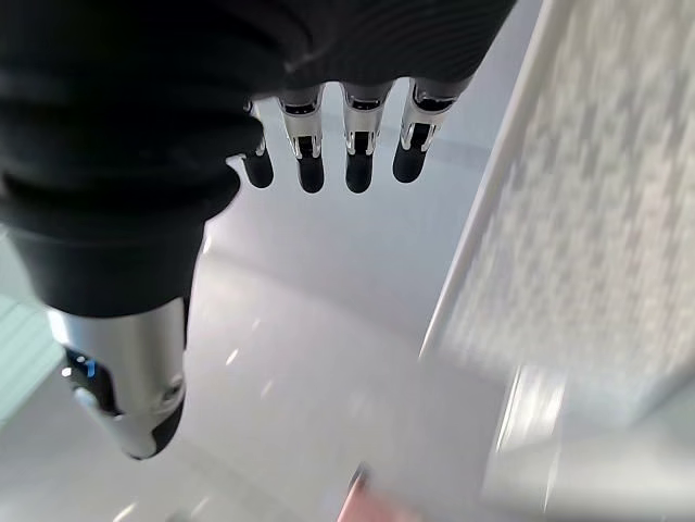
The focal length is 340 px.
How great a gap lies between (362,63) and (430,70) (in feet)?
0.060

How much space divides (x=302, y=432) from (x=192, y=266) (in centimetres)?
107.9

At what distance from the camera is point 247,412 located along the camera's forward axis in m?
1.055

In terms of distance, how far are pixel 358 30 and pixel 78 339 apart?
85mm

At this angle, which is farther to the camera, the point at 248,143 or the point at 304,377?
the point at 304,377

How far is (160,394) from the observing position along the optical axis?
0.288 ft

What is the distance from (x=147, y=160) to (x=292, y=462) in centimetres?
111.4

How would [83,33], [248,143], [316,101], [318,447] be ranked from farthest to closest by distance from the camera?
[318,447] → [316,101] → [248,143] → [83,33]

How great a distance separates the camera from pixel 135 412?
3.34 inches

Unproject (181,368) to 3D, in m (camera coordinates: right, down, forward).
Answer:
(-0.040, 0.025, 0.092)

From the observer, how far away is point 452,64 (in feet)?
0.287

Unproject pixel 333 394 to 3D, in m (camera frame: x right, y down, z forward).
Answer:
(0.010, 0.373, 1.077)

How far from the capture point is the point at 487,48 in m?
0.085

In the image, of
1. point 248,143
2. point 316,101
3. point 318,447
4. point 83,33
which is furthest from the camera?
point 318,447

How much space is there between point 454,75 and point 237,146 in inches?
2.51

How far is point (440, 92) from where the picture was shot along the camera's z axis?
0.106 m

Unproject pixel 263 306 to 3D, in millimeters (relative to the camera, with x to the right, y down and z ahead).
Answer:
(-230, 103, 1164)

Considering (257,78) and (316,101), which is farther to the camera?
(316,101)

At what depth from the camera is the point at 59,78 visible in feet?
0.152

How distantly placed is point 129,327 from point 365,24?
0.262 ft

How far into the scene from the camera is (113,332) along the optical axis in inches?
2.46

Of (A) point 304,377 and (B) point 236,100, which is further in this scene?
(A) point 304,377

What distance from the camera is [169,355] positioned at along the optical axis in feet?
0.280
